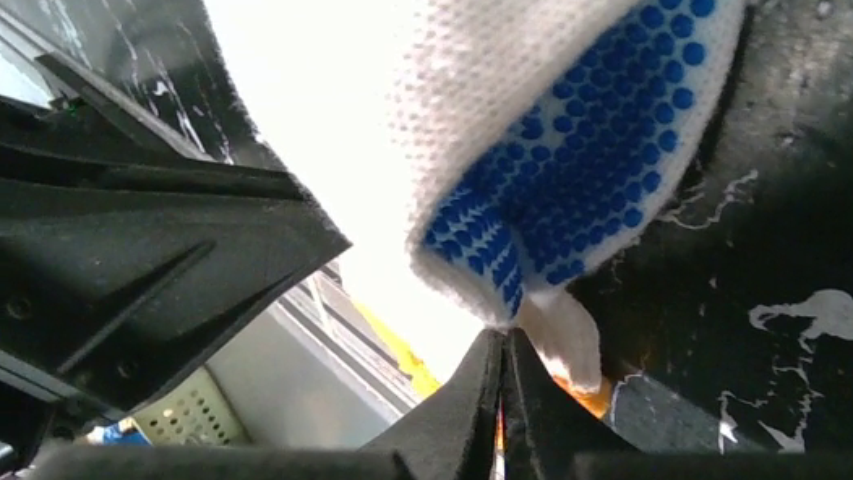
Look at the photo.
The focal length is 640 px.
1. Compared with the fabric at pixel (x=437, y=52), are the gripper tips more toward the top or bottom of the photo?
bottom
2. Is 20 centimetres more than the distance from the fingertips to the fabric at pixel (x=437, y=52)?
yes
